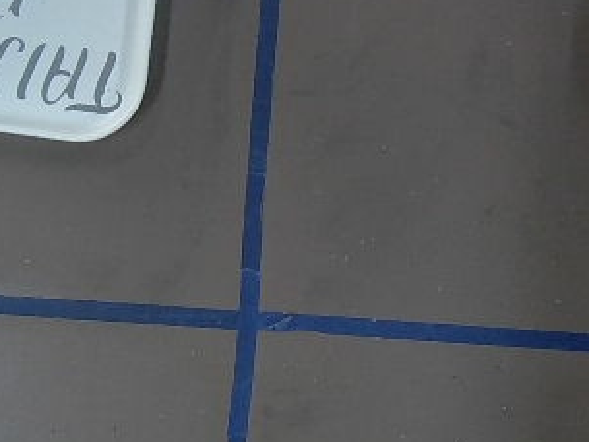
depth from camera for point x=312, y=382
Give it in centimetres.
Estimated at 47.1cm.
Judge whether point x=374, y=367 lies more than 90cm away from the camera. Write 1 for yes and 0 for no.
0
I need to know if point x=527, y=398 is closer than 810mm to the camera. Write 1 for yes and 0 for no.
1
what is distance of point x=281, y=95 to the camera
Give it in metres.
It's about 0.467m away.
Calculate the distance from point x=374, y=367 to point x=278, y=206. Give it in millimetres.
Estimated: 100mm.
